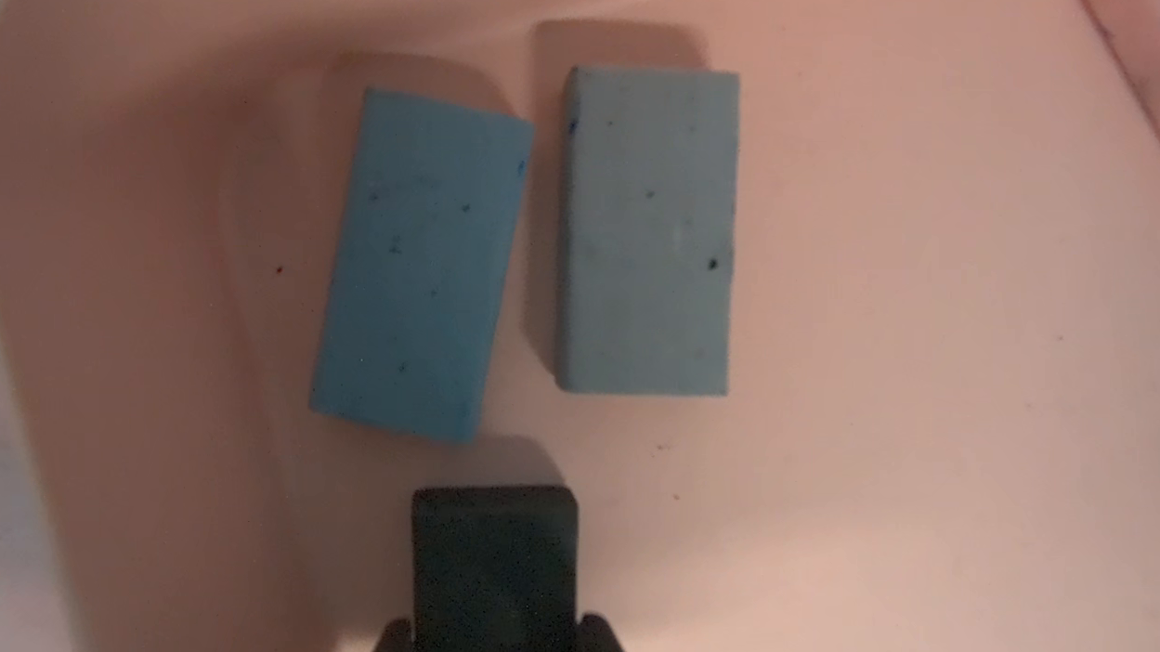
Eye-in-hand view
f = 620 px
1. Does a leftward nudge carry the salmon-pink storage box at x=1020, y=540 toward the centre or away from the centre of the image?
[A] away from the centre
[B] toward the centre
[B]
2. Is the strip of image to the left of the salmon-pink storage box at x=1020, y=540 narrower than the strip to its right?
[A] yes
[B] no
[B]
